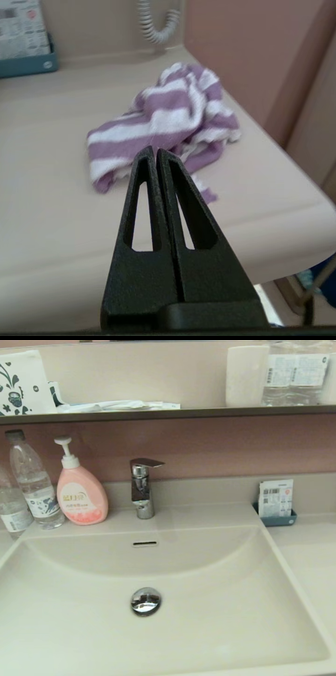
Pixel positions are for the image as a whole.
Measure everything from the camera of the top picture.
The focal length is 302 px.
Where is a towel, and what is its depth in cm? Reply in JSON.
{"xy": [163, 123], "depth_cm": 30.8}
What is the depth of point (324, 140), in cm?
60.3
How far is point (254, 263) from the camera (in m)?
0.288
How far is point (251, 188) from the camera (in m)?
0.323
